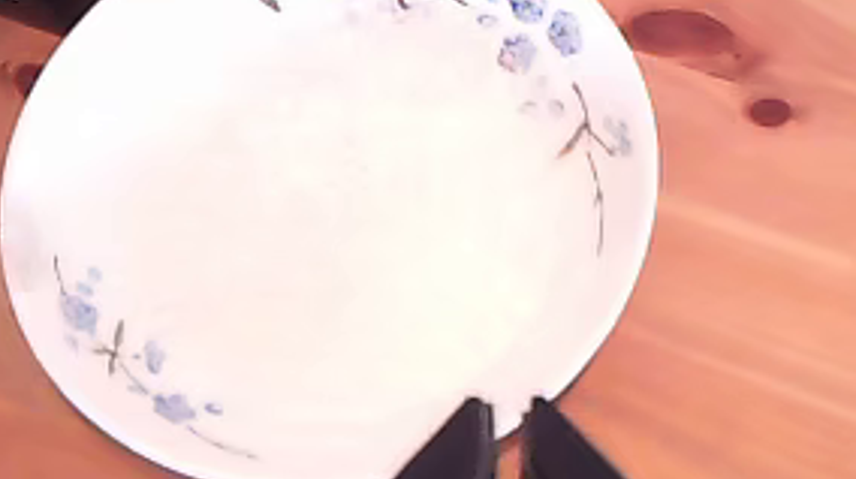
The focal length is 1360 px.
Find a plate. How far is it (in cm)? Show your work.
Location: (333, 170)
Endpoints: (20, 318), (638, 68)
Size in pixels = sqrt((638 - 20)^2 + (318 - 68)^2) = 667 px
Physical size: about 19.4 cm
Distance from the camera = focal length * physical size / size in pixels = 1360 * 19.4 / 667 = 39.6 cm
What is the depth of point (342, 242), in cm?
42.3
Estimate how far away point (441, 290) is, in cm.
41.3
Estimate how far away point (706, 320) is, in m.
0.412
